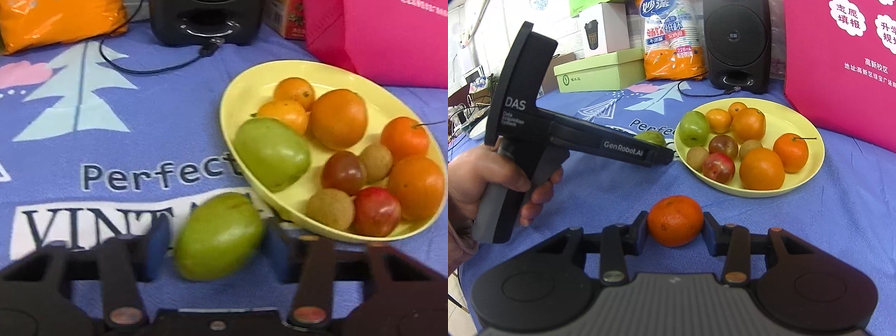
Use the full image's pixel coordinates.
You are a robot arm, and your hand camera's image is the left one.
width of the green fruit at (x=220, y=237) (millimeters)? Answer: about 46 millimetres
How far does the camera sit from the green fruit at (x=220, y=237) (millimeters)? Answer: about 130 millimetres
